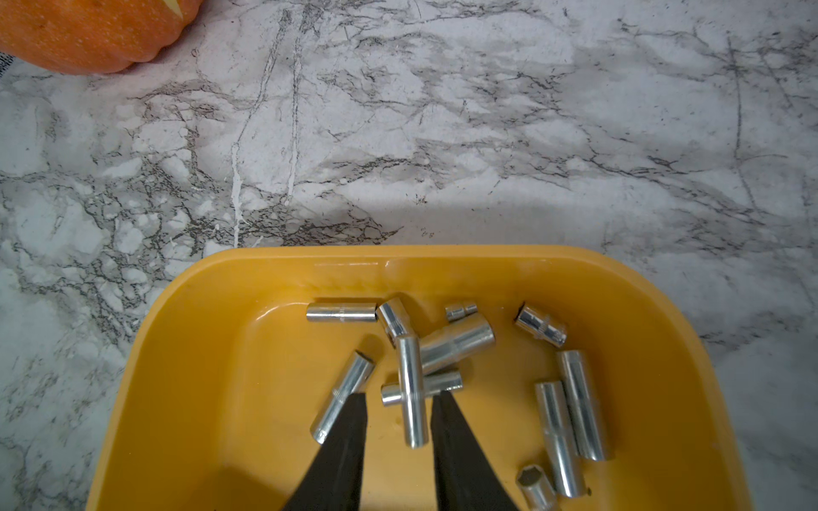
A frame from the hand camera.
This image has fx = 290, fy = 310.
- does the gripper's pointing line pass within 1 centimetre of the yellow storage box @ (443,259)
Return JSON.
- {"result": false}
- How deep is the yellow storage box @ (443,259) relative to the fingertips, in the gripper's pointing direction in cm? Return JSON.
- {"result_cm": 5.2}
